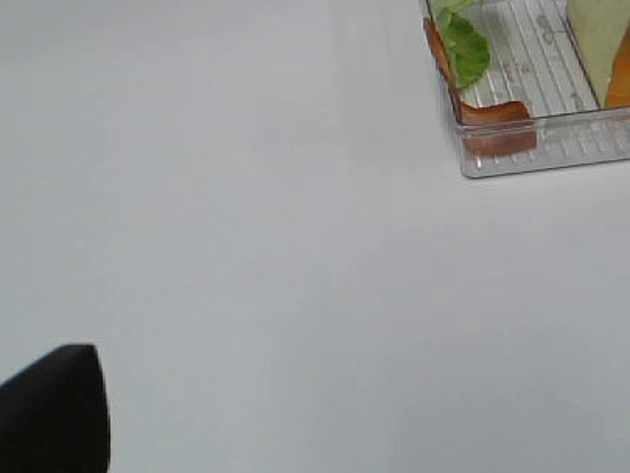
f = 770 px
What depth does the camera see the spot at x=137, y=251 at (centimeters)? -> roughly 46.0 centimeters
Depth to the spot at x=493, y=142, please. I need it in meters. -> roughly 0.441 meters
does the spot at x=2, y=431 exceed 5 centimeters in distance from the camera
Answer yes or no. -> yes
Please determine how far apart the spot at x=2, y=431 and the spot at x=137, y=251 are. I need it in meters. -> roughly 0.371 meters
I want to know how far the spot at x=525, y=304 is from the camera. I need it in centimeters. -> roughly 40.6 centimeters
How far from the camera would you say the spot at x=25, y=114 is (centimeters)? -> roughly 54.5 centimeters
